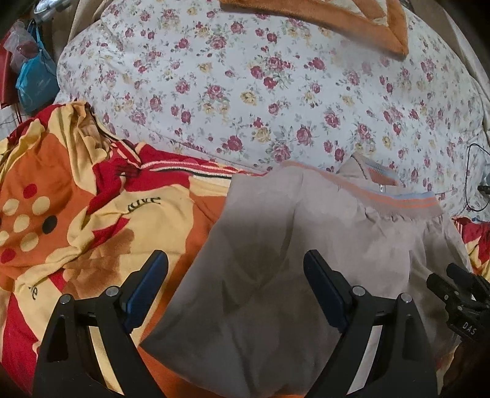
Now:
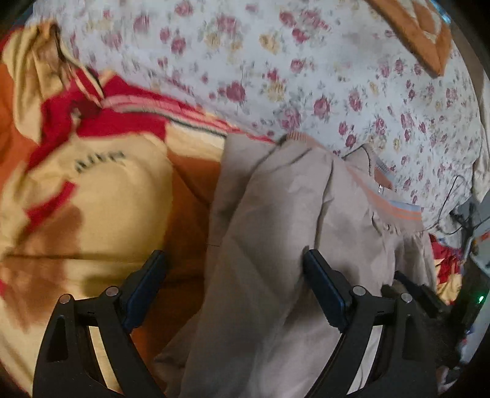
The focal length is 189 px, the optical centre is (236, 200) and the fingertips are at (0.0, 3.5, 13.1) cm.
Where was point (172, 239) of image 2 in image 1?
[194, 249]
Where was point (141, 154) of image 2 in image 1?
[171, 197]
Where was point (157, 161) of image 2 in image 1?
[183, 200]
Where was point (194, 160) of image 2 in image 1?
[210, 198]
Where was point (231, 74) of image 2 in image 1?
[227, 131]
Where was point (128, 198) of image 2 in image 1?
[164, 223]
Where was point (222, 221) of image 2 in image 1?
[225, 232]
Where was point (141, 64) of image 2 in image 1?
[164, 135]
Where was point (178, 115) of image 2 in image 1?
[198, 169]
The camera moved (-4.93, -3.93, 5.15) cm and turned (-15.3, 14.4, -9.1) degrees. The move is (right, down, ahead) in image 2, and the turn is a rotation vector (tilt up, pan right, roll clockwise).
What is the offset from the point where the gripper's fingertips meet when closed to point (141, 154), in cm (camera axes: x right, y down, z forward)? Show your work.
Same point in image 1: (171, 197)
Lens distortion: too large to triangulate
Estimated depth ≈ 14.1 cm
Right of the camera ≈ -8.0 cm
Down from the camera ≈ -3.8 cm
From the fingertips = (right, down, depth) - fingertips = (-8.0, -3.8, 14.1) - (0.0, 3.5, 13.1) = (-8.0, -7.3, 1.0) cm
Between the fingers? no
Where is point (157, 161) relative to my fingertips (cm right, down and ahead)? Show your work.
Same point in image 1: (183, 200)
Lens distortion: too large to triangulate
Estimated depth ≈ 14.5 cm
Right of the camera ≈ -6.6 cm
Down from the camera ≈ -3.2 cm
From the fingertips = (right, down, depth) - fingertips = (-6.6, -3.2, 14.5) - (0.0, 3.5, 13.1) = (-6.6, -6.7, 1.4) cm
Between the fingers? no
